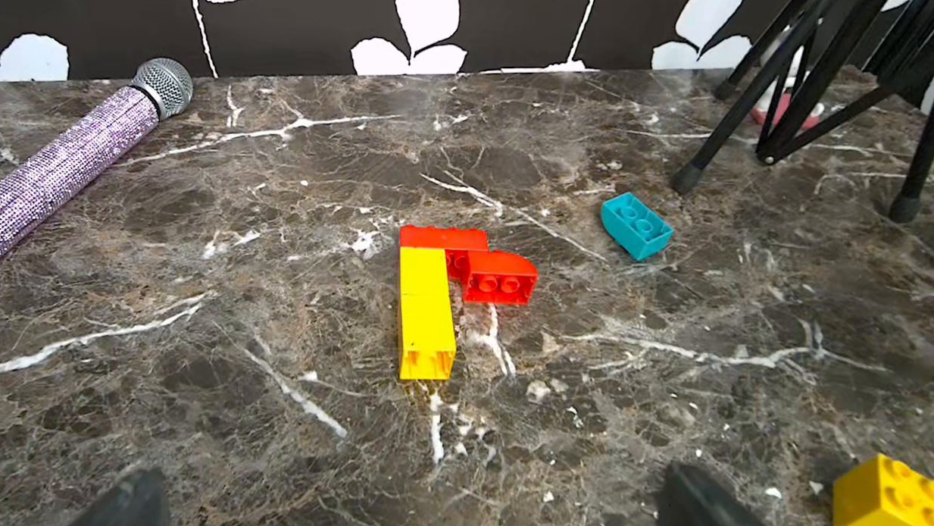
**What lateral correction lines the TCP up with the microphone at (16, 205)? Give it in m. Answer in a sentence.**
Lining my fingers up with the microphone at (16, 205) takes a sideways move of 0.269 m left.

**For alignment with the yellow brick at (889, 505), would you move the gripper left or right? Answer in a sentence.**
In this image, the yellow brick at (889, 505) sits on the gripper's right.

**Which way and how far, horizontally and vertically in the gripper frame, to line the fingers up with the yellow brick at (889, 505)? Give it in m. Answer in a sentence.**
To center the yellow brick at (889, 505) on the tool axis, the gripper moves 0.243 m right and 0.155 m down.

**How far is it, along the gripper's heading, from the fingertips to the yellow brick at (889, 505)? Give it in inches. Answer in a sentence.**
The fingertips would draw even with the yellow brick at (889, 505) after a forward move of 4.0 in.

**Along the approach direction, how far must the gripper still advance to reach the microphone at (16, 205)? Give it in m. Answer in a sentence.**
The approach depth from the fingertips to the microphone at (16, 205) is about 0.252 m.

